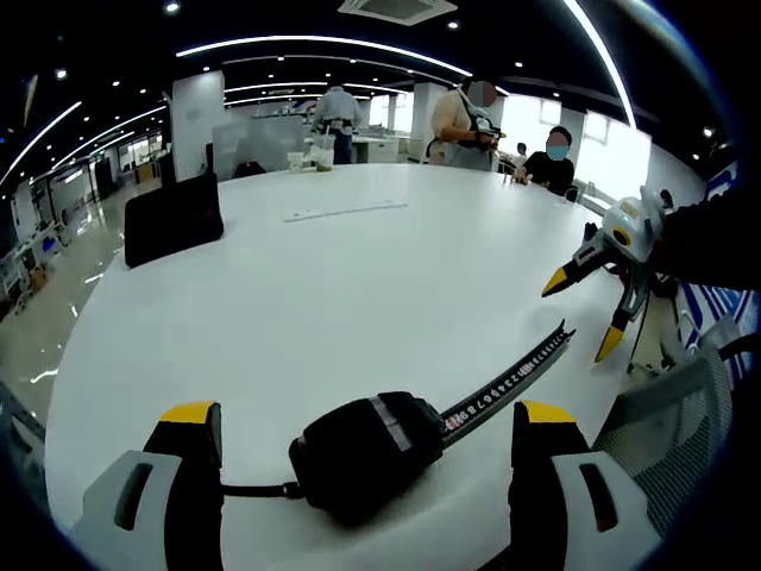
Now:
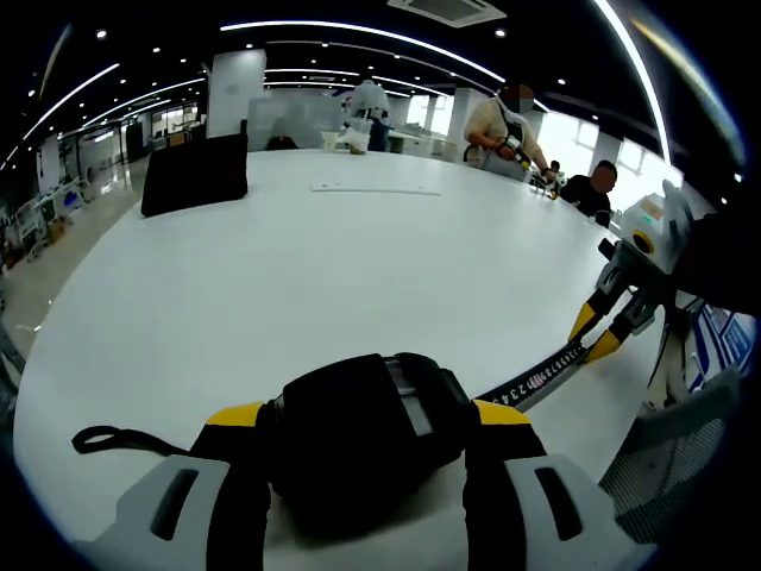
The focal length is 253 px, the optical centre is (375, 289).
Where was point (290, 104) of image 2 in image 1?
[253, 125]
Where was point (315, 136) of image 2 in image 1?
[281, 156]
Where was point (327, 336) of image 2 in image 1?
[324, 368]
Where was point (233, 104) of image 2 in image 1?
[196, 129]
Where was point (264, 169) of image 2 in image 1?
[236, 201]
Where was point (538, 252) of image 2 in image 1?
[510, 248]
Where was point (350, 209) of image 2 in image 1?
[325, 236]
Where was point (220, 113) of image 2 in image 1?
[185, 140]
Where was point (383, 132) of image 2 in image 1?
[347, 141]
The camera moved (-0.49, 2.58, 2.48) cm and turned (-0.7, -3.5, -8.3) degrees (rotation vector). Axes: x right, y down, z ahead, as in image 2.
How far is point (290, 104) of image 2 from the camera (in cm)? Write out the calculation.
Match in image 1: (253, 125)
Lens distortion: too large to triangulate
Depth ≈ 83.7 cm
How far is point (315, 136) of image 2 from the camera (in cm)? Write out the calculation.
Match in image 1: (281, 156)
Lens distortion: too large to triangulate
Depth ≈ 93.7 cm
